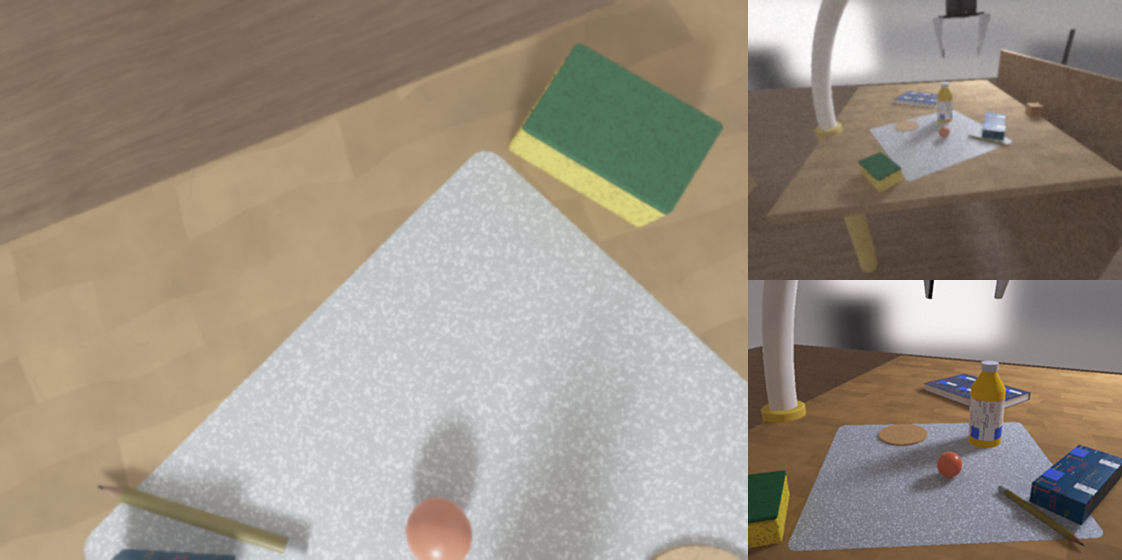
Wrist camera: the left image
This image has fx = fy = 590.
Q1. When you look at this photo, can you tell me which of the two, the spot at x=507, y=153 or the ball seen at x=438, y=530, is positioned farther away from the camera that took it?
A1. the spot at x=507, y=153

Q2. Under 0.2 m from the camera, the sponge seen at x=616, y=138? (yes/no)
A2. no

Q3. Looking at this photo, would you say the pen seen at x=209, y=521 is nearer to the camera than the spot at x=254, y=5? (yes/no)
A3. yes

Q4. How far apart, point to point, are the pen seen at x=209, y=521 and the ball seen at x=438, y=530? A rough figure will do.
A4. 0.14 m

